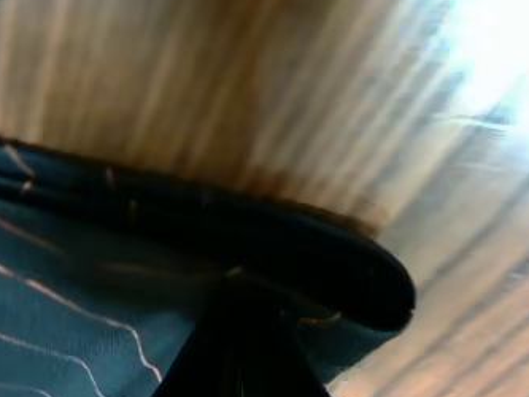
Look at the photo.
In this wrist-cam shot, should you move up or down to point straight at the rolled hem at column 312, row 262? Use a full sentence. Going by the hand-eye camera, the hand must shift toward the rolled hem at column 312, row 262 up.
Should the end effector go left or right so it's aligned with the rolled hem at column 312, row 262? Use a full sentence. The side of the gripper that the rolled hem at column 312, row 262 is on is the right.
